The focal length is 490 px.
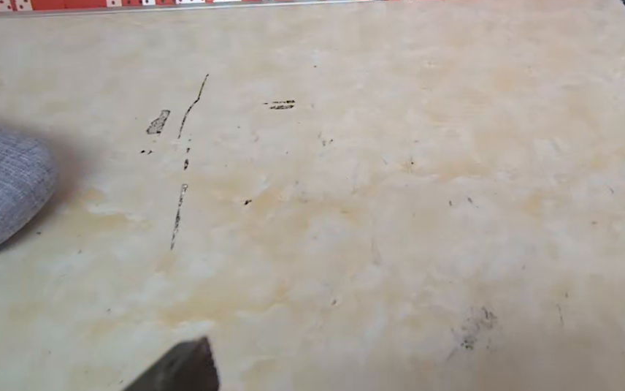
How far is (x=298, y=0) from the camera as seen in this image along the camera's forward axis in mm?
502

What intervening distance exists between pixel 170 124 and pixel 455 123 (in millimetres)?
187

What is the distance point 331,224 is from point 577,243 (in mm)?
131

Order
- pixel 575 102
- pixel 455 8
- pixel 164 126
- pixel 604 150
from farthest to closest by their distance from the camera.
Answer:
pixel 455 8
pixel 164 126
pixel 575 102
pixel 604 150

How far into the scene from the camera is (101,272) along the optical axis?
28.1 centimetres

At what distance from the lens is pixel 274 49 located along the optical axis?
1.332 feet

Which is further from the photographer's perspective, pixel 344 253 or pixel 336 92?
pixel 336 92

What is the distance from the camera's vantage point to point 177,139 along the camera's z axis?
342 mm

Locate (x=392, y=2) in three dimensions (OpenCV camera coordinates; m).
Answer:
(0.074, -0.170, 0.443)

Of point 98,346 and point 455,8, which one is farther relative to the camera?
point 455,8

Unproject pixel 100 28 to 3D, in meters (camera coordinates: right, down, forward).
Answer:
(-0.171, -0.134, 0.455)

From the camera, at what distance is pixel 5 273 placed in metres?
0.29

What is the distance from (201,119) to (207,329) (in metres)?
0.15

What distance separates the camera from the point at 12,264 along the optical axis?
293mm

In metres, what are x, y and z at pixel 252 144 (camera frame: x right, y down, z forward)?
(-0.034, -0.032, 0.328)

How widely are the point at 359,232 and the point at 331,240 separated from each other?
0.01m

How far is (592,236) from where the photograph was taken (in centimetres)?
23.8

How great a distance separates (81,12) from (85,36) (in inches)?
1.99

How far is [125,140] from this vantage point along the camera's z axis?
0.35 m

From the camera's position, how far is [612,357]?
0.655 feet

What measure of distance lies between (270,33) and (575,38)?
261 mm

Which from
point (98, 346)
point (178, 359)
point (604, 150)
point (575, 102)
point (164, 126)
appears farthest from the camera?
point (164, 126)
